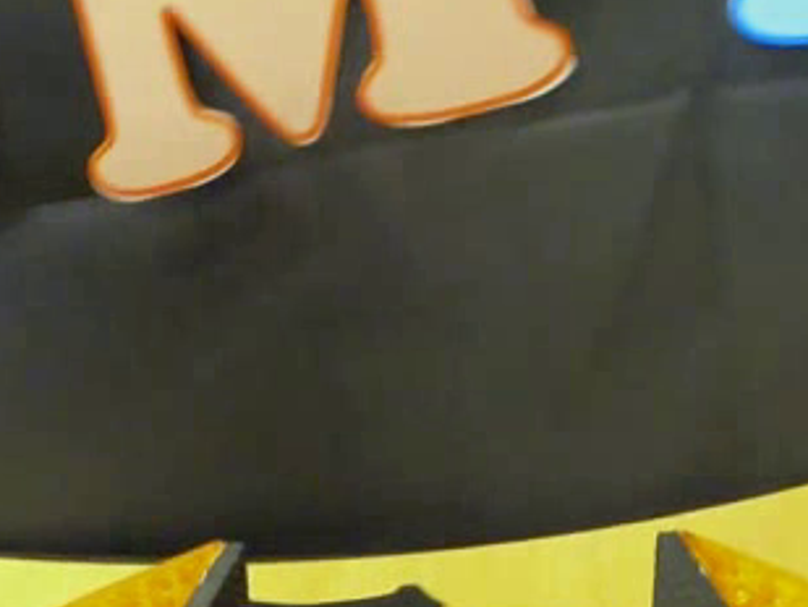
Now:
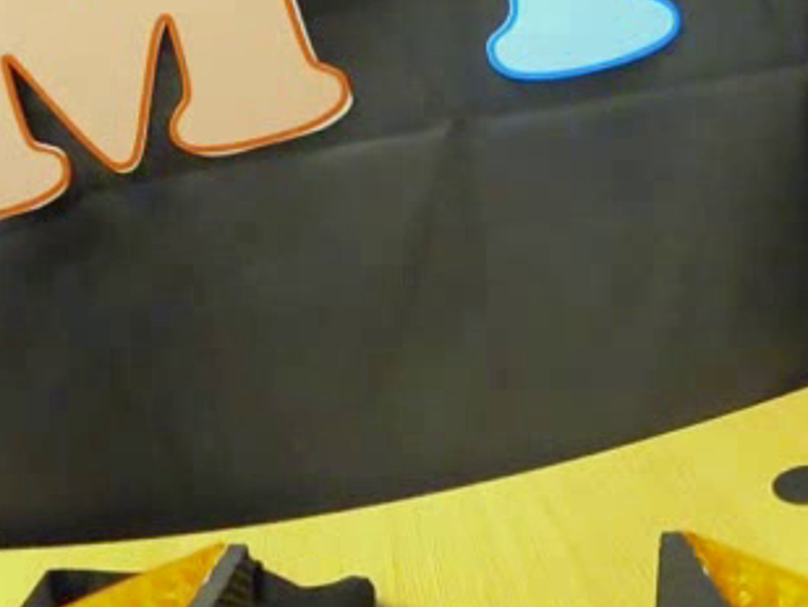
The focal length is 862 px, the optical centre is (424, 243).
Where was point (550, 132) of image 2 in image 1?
[801, 106]
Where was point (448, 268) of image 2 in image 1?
[685, 262]
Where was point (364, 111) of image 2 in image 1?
[588, 76]
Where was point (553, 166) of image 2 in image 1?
out of view
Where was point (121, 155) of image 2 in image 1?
[301, 124]
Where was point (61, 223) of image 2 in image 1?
[228, 201]
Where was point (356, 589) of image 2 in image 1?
out of view
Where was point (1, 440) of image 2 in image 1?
[152, 441]
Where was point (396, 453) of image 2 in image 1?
[606, 474]
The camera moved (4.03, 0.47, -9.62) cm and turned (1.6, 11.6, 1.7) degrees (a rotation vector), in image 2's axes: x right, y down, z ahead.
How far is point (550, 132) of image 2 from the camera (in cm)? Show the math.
Same point in image 1: (801, 106)
Lens distortion: too large to triangulate
Estimated depth ≈ 66.4 cm
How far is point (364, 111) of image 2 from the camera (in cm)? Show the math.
Same point in image 1: (588, 76)
Lens distortion: too large to triangulate
Estimated depth ≈ 65.1 cm
